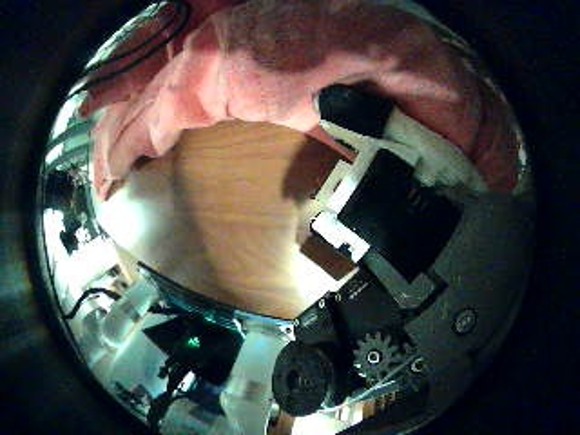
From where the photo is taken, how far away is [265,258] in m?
0.106

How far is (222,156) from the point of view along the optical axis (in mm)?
85

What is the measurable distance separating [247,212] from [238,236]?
0.91 inches

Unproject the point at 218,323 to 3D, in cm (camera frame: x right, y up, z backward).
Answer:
(-19.1, -31.4, -29.7)

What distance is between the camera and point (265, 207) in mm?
91

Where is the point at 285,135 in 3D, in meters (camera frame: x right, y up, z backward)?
(0.000, 0.046, -0.073)

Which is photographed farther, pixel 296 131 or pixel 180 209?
pixel 180 209

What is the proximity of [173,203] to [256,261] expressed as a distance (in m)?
0.099

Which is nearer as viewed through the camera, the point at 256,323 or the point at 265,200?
the point at 265,200

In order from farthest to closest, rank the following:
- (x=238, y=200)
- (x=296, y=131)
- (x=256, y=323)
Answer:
(x=256, y=323)
(x=238, y=200)
(x=296, y=131)

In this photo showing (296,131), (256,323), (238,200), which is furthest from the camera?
(256,323)

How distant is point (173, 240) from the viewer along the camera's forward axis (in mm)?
127

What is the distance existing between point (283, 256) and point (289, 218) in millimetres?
32

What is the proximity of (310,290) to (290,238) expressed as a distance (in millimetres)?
56

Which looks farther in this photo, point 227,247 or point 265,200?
point 227,247

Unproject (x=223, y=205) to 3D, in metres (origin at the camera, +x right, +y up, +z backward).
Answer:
(-0.046, 0.006, -0.098)

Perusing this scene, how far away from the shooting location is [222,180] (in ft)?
0.298

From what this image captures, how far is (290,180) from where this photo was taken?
8.2cm

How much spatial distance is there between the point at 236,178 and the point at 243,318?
0.959 ft

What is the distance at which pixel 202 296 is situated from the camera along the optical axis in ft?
0.865

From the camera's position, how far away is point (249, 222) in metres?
0.098

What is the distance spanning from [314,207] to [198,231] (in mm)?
104

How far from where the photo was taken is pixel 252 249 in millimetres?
106
